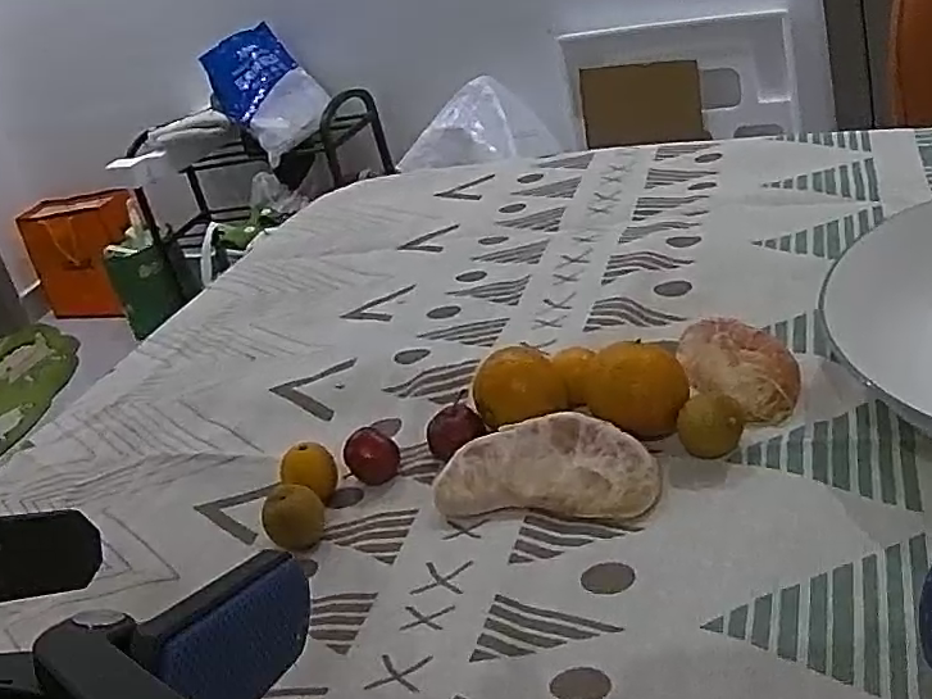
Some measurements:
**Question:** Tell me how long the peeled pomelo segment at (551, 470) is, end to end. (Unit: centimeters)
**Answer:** 8.7 cm

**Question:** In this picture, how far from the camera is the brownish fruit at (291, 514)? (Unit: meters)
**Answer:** 0.358 m

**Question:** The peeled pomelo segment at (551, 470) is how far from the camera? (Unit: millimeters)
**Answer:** 362 mm

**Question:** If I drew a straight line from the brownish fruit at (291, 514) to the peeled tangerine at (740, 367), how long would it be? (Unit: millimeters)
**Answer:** 191 mm

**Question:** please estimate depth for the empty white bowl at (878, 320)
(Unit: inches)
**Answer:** 15.4 in

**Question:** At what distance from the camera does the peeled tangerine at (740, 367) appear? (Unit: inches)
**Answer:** 15.5 in

